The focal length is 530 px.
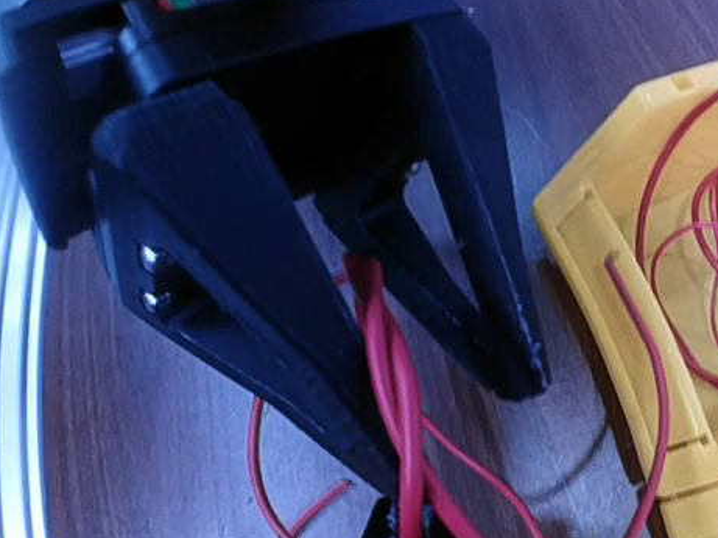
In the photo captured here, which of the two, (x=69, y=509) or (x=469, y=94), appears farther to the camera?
(x=69, y=509)

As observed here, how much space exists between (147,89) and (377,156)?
2.33 inches

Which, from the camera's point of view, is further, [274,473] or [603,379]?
[274,473]

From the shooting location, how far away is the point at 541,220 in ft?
0.62

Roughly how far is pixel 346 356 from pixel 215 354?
0.04 m

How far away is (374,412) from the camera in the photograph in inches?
3.22

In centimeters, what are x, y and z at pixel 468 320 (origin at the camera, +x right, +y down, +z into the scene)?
(2.4, 1.2, 11.7)

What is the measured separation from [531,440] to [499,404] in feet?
0.06

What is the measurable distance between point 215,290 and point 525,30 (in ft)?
0.82

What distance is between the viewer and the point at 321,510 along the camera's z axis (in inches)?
8.00

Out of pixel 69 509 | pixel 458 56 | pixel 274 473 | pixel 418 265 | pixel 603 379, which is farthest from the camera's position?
pixel 69 509

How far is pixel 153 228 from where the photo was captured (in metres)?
0.07

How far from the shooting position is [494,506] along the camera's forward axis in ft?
0.61

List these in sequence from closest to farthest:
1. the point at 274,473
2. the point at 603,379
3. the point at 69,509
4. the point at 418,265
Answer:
the point at 418,265 < the point at 603,379 < the point at 274,473 < the point at 69,509

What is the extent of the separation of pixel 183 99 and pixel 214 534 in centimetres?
20.6

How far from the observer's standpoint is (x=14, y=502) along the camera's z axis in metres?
0.24

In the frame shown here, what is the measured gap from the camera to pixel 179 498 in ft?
0.72

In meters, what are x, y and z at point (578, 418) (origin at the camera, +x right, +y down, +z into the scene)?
(0.084, 0.059, 0.188)

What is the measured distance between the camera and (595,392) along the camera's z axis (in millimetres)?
189

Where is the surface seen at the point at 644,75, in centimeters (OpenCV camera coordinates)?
(14.4, -9.7, 22.8)

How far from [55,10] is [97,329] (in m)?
0.23

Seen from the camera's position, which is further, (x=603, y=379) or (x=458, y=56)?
(x=603, y=379)

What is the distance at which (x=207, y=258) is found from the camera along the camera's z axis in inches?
2.69
